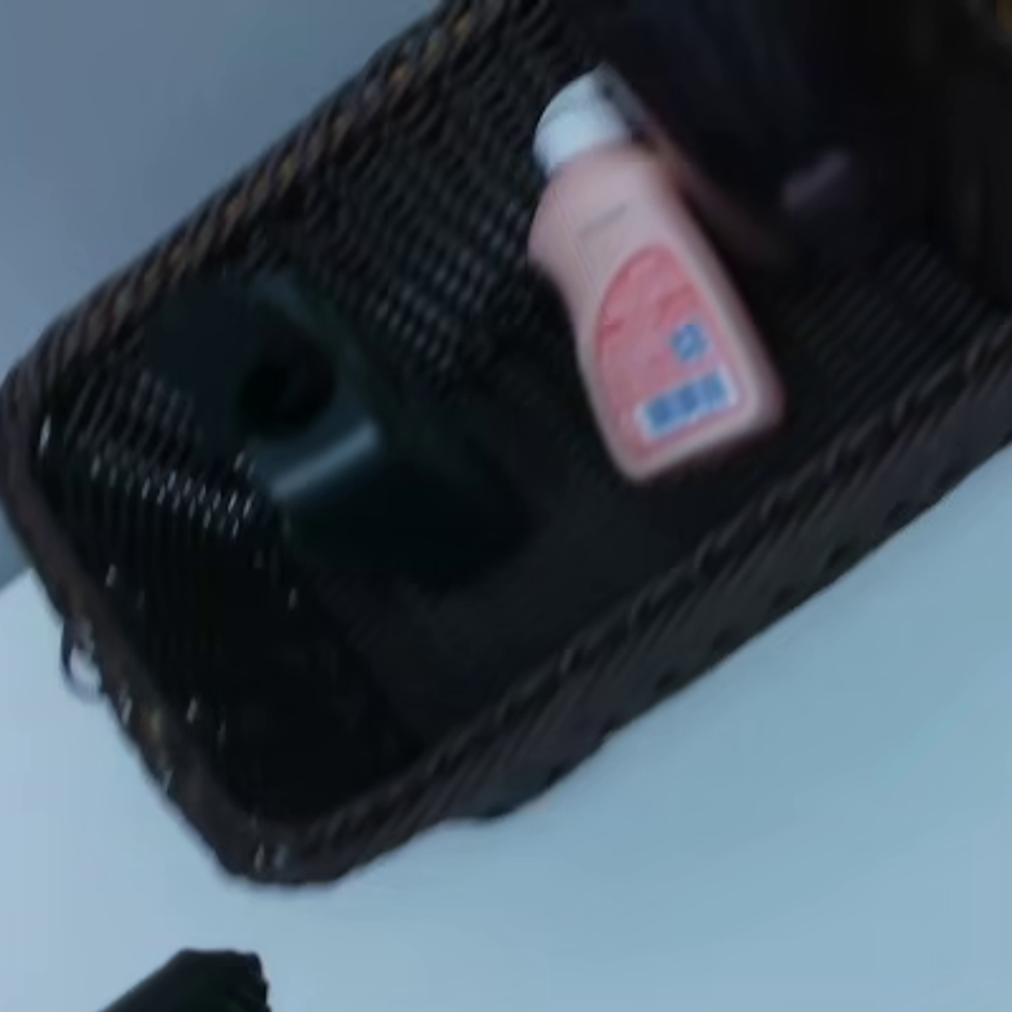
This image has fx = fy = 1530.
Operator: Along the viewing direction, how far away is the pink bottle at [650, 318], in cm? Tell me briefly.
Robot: Measured from the camera, the pink bottle at [650, 318] is 44 centimetres away.
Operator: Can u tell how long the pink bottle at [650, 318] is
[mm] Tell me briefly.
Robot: The estimated length of the pink bottle at [650, 318] is 110 millimetres.
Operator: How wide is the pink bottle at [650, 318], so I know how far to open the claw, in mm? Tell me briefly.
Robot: The physical width of the pink bottle at [650, 318] comes out to 47 millimetres.
